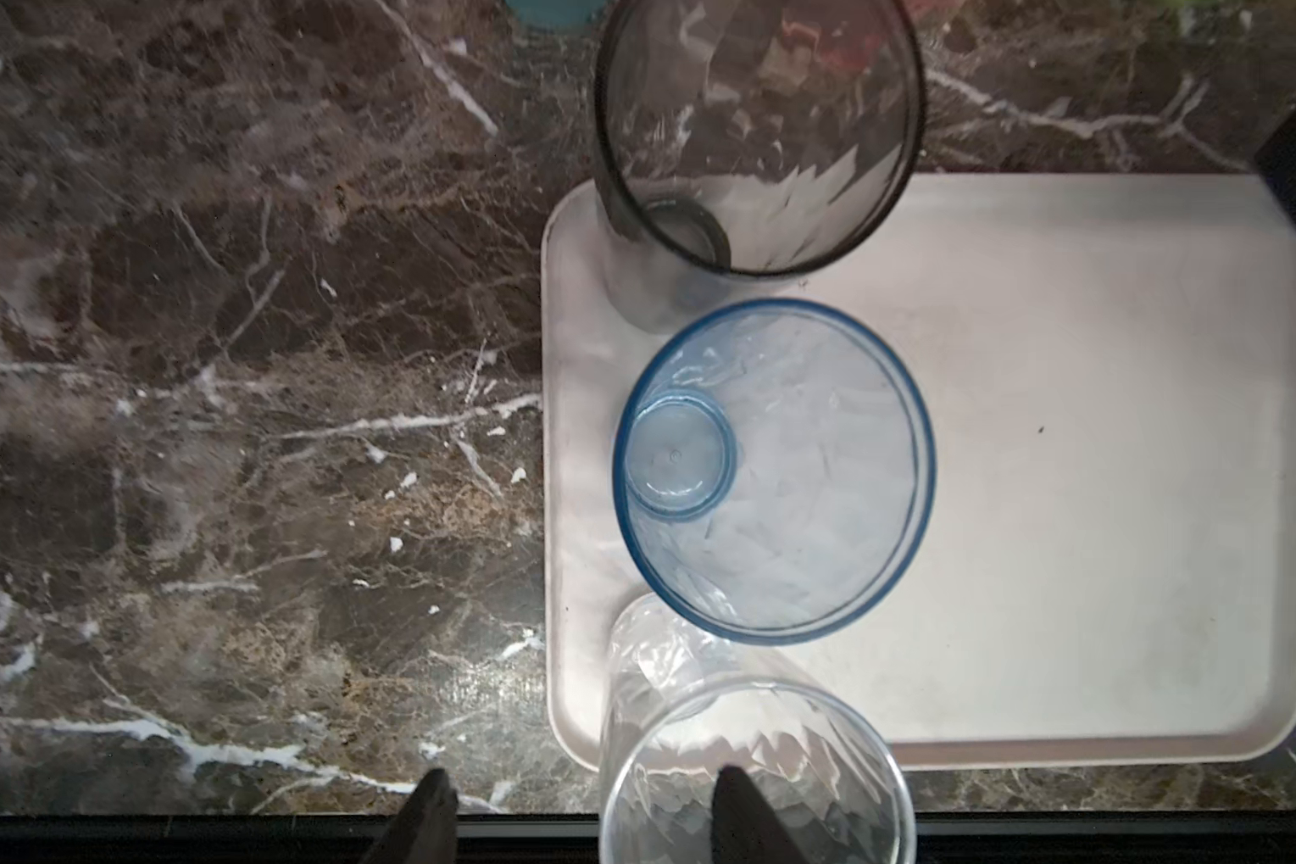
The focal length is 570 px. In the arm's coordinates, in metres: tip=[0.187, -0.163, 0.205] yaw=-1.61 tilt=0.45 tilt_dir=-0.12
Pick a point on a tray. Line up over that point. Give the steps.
Tray: at (1099, 314)
Spot straight below the gripper: (555, 575)
Error right in the picture ≈ 0.273 m
Error up in the picture ≈ 0.122 m
Picture right, in the arm's axes = (cos(yaw), sin(yaw)) = (cos(-1.61), sin(-1.61)) = (-0.039, -0.999)
Picture up, in the arm's axes = (-sin(yaw), cos(yaw)) = (0.999, -0.039)
Move = error right · picture right + error up · picture up = 0.273 · (-0.039, -0.999) + 0.122 · (0.999, -0.039) = (0.111, -0.277) m
New position = tip + move = (0.187, -0.163) + (0.111, -0.277) = (0.298, -0.440) m
Distance to move = √(0.111² + (-0.277)²) = 0.298 m
Lined up to begin with (within 0.02 m)? 0.298 ≥ 0.02, so no
